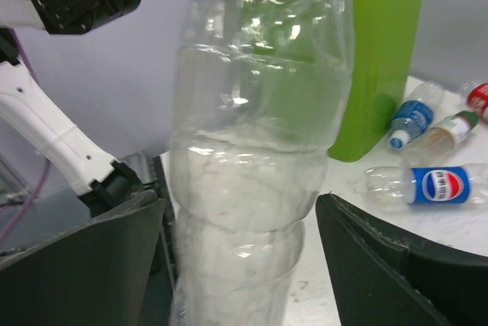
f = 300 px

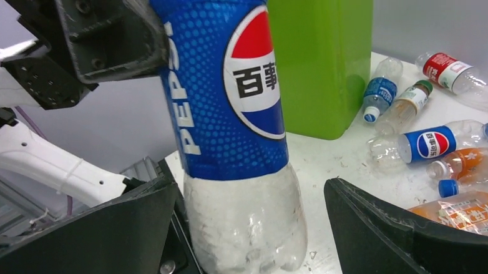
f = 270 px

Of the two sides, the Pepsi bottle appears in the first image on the right.
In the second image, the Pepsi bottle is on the right.
